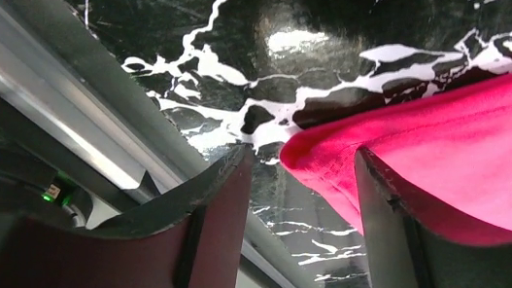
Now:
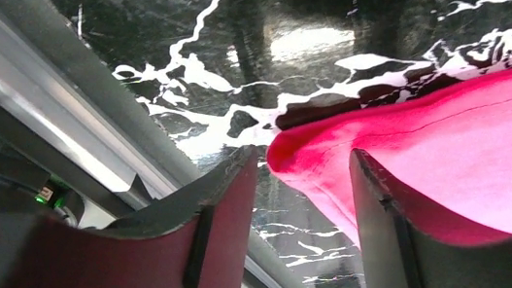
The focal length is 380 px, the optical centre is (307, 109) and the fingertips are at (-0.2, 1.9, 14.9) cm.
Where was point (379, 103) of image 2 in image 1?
[404, 98]
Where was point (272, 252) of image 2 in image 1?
[284, 250]
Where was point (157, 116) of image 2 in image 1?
[168, 111]
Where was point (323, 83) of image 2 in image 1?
[345, 76]
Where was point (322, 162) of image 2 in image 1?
[339, 159]
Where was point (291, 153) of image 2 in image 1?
[307, 151]
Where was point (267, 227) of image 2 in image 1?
[280, 225]
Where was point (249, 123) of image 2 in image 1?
[265, 118]
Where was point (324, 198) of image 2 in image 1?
[341, 198]
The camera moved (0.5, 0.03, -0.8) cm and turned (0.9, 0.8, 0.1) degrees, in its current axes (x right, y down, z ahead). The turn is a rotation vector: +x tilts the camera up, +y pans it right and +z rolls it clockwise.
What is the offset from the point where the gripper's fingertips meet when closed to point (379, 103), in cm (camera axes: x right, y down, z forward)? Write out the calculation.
Match in image 1: (404, 98)
Lens distortion: small
Without the rotation = (404, 98) rotated by (-0.9, -0.8, -0.1) degrees = (398, 104)
Parallax in x = 398 - 379 = 19 px
Pixels from centre = 398 - 307 = 91 px
Depth = (focal length * move right - pixels from centre * move ahead) / parallax = (380 * 0.5 - 91 * (-0.8)) / 19 = (190 - (-72.8)) / 19 = 262.8 / 19 = 13.8 cm
Right of the camera = (x - centre x) * depth / focal length = (379 - 307) * 13.8 / 380 = 2.6 cm
Down from the camera = (y - centre y) * depth / focal length = (103 - 109) * 13.8 / 380 = -0.2 cm
Offset = (right, down, depth) - fingertips = (2.6, -0.2, 13.8) - (-0.2, 1.9, 14.9) = (2.8, -2.1, -1.1) cm
Would the fingertips close on that exact spot? no
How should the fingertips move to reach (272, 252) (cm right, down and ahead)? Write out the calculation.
Match in image 1: (284, 250)
Lens distortion: small
Without the rotation = (284, 250) rotated by (-0.9, -0.8, -0.1) degrees = (279, 257)
Parallax in x = 279 - 272 = 7 px, too small to triangulate
Estimated depth ≈ 24.3 cm
Right of the camera = (x - centre x) * depth / focal length = (272 - 307) * 24.3 / 380 = -2.2 cm
Down from the camera = (y - centre y) * depth / focal length = (252 - 109) * 24.3 / 380 = 9.1 cm
Offset = (right, down, depth) - fingertips = (-2.2, 9.1, 24.3) - (-0.2, 1.9, 14.9) = (-2.0, 7.2, 9.4) cm
Would the fingertips close on that exact spot? no
